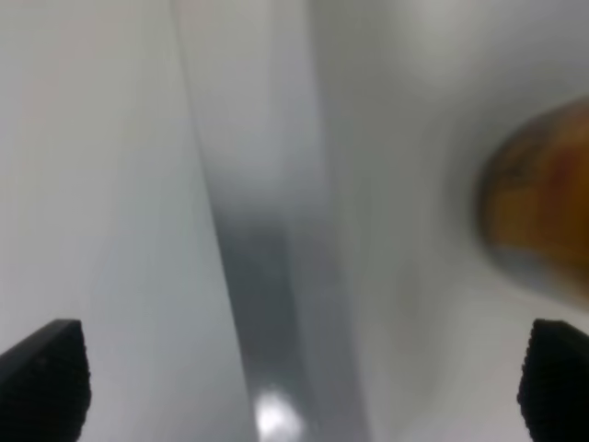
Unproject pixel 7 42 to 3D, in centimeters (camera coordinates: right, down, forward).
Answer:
(-8.1, -5.0, 15.9)

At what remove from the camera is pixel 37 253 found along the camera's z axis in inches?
6.41

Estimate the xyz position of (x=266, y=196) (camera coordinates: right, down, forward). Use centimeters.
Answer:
(-0.9, -0.7, 16.3)

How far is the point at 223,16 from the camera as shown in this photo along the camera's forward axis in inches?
6.33

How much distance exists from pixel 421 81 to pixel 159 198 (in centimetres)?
8.3

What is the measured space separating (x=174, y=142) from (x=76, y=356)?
7.0 centimetres

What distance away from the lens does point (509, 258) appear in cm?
15.9

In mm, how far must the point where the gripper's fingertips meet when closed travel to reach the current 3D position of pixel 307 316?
45

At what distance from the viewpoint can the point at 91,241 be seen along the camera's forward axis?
0.16 meters

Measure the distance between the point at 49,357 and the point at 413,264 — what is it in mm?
103

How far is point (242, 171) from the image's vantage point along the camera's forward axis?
0.16 m

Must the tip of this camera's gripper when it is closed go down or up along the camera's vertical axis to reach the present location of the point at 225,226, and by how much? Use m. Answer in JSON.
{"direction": "up", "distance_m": 0.028}

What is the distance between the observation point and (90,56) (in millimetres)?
160

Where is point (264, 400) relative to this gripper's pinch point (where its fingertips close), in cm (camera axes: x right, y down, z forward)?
(-1.2, 2.3, 4.6)

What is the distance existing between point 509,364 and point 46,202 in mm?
145

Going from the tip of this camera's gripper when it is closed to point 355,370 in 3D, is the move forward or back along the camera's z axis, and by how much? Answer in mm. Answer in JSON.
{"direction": "forward", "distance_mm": 47}

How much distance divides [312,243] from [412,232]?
0.03m

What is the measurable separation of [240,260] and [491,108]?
0.09 meters

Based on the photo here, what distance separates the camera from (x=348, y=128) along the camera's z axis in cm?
16.3

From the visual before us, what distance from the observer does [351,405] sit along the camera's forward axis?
0.551 feet

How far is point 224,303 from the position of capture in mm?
164

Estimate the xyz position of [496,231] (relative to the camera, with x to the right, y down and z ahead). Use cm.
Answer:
(5.6, 0.3, 15.9)
